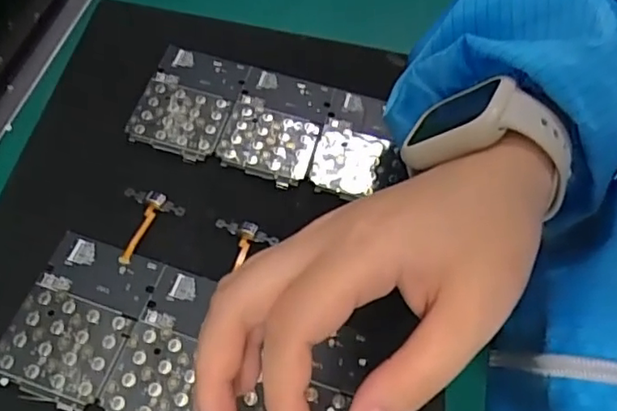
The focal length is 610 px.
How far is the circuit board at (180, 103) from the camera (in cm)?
37.1
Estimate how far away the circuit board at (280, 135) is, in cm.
36.6
